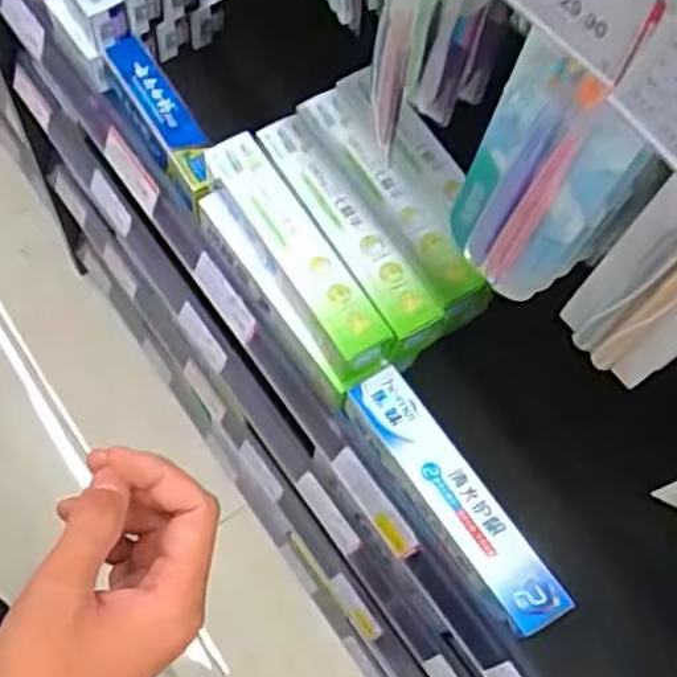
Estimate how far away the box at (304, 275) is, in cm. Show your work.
Opposite edges: (223, 141), (373, 371)
Actual size ≈ 23.1 cm
Size in pixels = sqrt((373 - 223)^2 + (371 - 141)^2) = 275 px
Focal length ≈ 800 px
Distance from the camera = focal length * actual size / size in pixels = 800 * 23.1 / 275 = 67.2 cm
